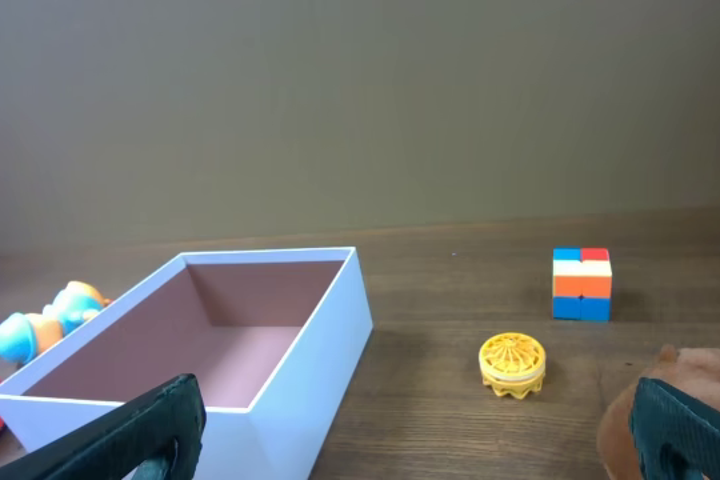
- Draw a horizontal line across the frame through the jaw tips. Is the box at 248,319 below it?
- No
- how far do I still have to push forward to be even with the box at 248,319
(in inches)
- About 12.0 in
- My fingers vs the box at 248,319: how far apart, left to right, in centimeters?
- Left: 18.4 cm
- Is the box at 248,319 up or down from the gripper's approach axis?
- Down
